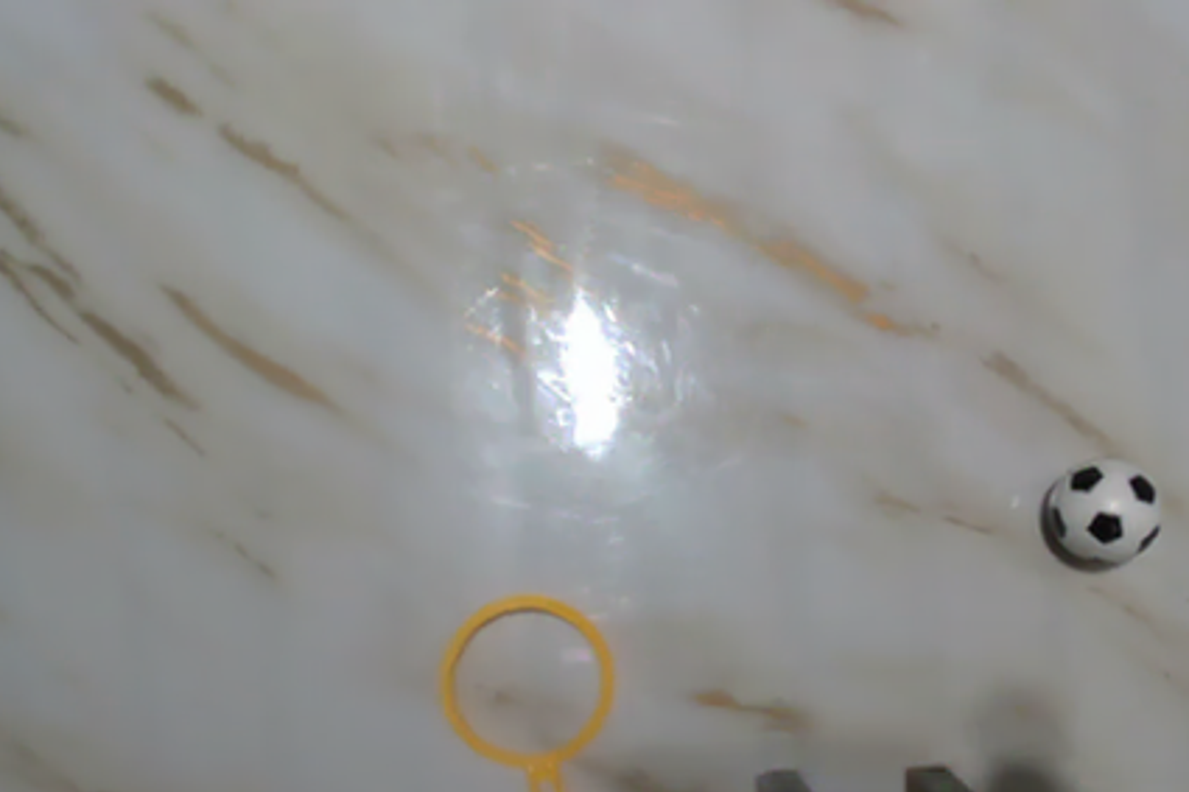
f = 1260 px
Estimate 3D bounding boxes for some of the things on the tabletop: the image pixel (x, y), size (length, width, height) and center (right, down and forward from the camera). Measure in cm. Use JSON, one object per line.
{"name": "small soccer ball", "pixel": [1103, 513], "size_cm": [3.3, 3.2, 3.4], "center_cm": [16.9, 4.0, 42.0]}

